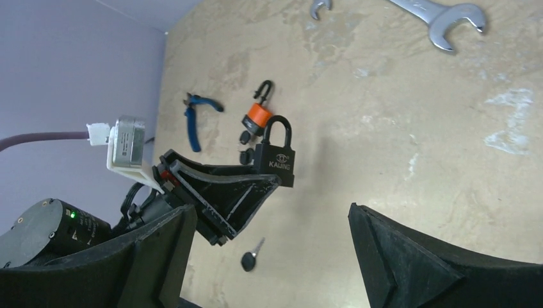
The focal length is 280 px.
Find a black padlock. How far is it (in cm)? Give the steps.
Location: (274, 157)
Endpoints: (255, 150), (295, 151)
Size in the image = sqrt((295 - 255)^2 + (151 - 150)^2) = 40 px
Real size: about 5.2 cm
Distance from the camera = focal length * real size / size in the image = 280 * 5.2 / 40 = 36.4 cm
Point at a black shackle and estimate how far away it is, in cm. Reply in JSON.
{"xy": [268, 126], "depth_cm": 34.8}
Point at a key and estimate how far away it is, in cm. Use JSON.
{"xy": [250, 256], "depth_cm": 43.7}
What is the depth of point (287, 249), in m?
0.394
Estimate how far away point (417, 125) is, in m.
0.297
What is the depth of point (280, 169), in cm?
34.0
